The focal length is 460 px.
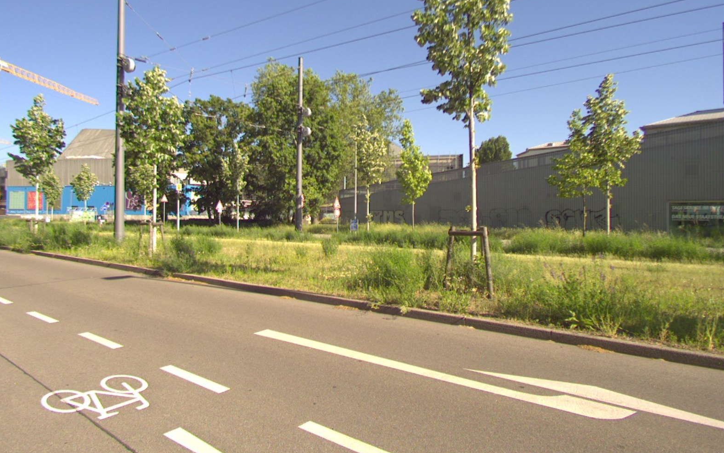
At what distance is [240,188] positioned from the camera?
91.6 ft

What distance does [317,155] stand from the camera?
151ft

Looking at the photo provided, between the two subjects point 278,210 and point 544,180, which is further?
point 278,210

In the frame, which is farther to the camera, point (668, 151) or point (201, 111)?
point (201, 111)

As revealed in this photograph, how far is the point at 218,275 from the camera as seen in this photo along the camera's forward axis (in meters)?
9.56

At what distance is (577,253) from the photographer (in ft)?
49.4

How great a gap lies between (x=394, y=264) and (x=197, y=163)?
4864 cm

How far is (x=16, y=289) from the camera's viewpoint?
870 cm

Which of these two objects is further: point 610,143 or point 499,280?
point 610,143

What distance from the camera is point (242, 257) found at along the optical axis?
1374 centimetres

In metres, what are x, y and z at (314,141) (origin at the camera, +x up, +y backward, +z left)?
(8.66, -47.52, 4.99)

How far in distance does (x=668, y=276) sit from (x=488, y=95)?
5.25 m

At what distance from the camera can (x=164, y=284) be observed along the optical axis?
936cm

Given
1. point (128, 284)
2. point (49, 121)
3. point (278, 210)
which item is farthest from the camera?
point (278, 210)

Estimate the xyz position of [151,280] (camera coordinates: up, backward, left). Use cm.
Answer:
(-116, -987, 465)

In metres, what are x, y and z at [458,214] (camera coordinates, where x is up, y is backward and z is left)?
(1.10, -41.56, -8.45)

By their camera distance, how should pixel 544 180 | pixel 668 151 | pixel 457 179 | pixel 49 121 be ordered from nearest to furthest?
pixel 49 121
pixel 668 151
pixel 544 180
pixel 457 179

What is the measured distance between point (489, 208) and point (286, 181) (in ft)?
60.9

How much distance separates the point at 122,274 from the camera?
35.2ft

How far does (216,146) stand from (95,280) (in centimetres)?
4807

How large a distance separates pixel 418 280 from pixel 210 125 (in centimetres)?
4912

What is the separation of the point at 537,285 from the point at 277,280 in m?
4.73

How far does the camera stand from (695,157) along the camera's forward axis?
102ft
